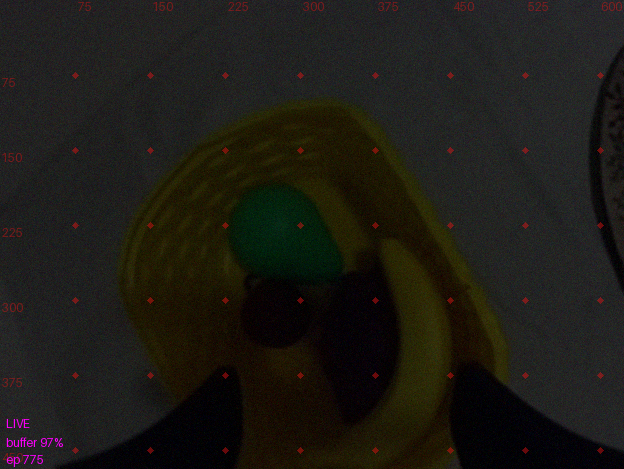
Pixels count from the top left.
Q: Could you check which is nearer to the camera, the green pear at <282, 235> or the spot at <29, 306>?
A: the green pear at <282, 235>
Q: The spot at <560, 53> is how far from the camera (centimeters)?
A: roughly 33.0 cm
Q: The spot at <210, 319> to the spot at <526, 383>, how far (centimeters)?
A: roughly 24.3 cm
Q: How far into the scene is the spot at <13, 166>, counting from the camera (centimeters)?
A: roughly 43.6 cm
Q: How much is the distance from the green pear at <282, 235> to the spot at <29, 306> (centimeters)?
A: roughly 34.5 cm
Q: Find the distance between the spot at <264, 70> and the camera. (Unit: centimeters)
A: roughly 40.2 cm
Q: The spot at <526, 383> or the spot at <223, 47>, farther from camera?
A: the spot at <223, 47>
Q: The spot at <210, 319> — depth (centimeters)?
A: roughly 34.4 cm
